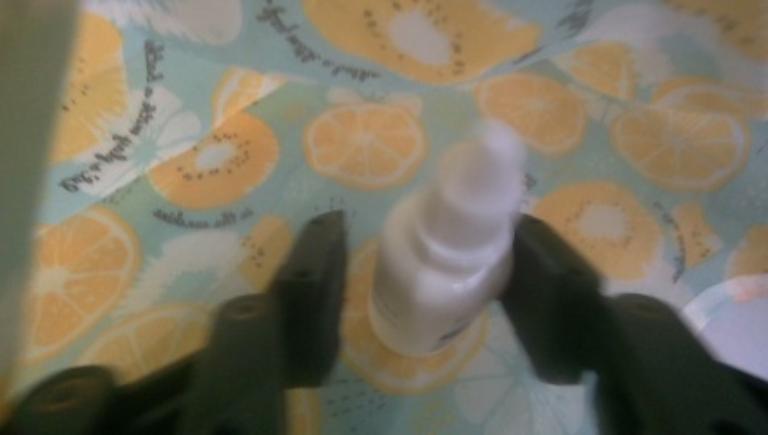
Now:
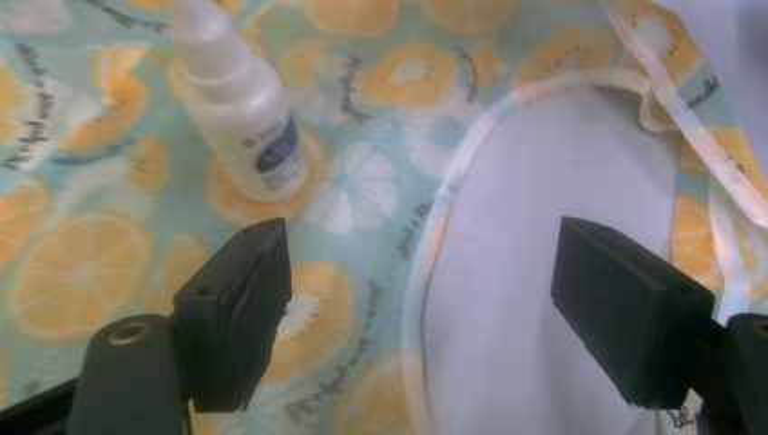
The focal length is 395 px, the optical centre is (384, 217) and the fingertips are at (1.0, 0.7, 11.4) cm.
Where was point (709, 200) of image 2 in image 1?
out of view
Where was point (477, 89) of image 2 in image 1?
[684, 266]
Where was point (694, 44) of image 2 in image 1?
out of view
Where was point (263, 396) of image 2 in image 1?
out of view
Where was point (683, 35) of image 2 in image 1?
out of view
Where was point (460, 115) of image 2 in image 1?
[663, 298]
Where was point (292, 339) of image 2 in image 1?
out of view
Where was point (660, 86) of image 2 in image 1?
out of view
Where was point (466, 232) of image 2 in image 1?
out of view
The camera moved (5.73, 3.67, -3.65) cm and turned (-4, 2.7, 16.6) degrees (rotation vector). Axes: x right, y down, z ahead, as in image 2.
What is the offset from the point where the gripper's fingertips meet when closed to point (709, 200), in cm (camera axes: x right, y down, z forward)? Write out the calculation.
In image 1: out of view, so can't triangulate
Depth by eye ≈ 15.2 cm
Right of the camera ≈ 12.7 cm
Down from the camera ≈ -0.7 cm
From the fingertips = (right, down, depth) - fingertips = (12.7, -0.7, 15.2) - (1.0, 0.7, 11.4) = (11.7, -1.4, 3.8) cm
Between the fingers? no
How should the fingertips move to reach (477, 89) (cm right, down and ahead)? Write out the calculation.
In image 1: (684, 266)
Lens distortion: small
With the camera's turn undone = (684, 266) rotated by (4, -2.7, -16.6) degrees = (654, 155)
Disparity in x = 654 - 477 = 177 px
Pixels from centre = 654 - 384 = 270 px
Depth = (focal length * move right - pixels from centre * move ahead) / disparity = (395 * 5.73 - 270 * (-3.65)) / 177 = (2263.35 - (-985.5)) / 177 = 3248.85 / 177 = 18.4 cm
Right of the camera = (x - centre x) * depth / focal length = (477 - 384) * 18.4 / 395 = 4.3 cm
Down from the camera = (y - centre y) * depth / focal length = (89 - 217) * 18.4 / 395 = -6.0 cm
From the fingertips = (right, down, depth) - fingertips = (4.3, -6.0, 18.4) - (1.0, 0.7, 11.4) = (3.3, -6.7, 7.0) cm
Between the fingers? no
